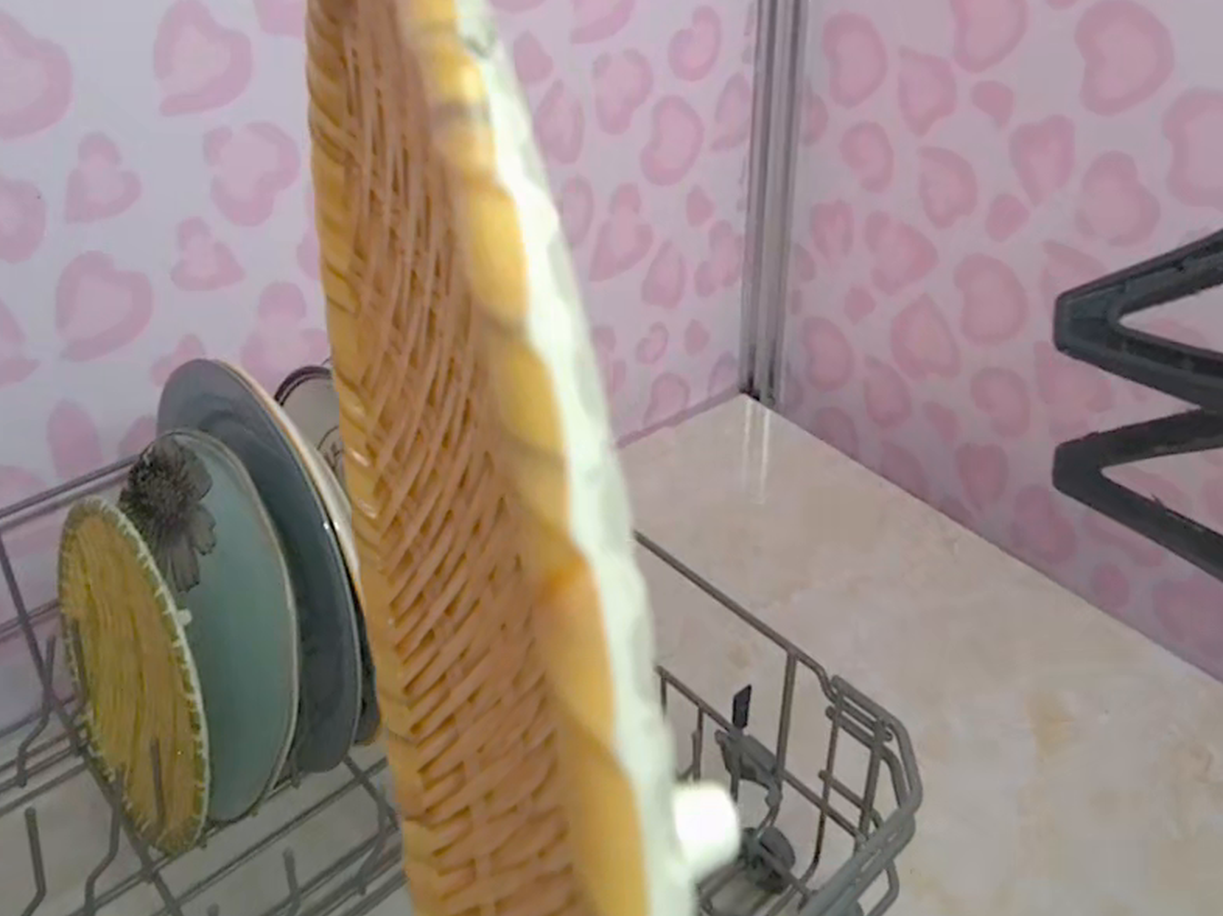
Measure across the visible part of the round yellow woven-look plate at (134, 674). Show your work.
Actual span: about 17.2 cm
Edge pixels: (98, 500), (169, 851)
Apparent span = sqrt((169 - 98)^2 + (851 - 500)^2) = 358 px
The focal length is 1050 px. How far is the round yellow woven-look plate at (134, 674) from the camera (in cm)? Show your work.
Distance from the camera = focal length * actual span / apparent span = 1050 * 17.2 / 358 = 50.4 cm
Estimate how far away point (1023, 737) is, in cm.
67.0
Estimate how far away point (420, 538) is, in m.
0.158
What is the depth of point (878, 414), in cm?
98.4
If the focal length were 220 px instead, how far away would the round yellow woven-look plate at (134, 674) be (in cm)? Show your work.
Distance from the camera = focal length * actual span / apparent span = 220 * 17.2 / 358 = 10.6 cm
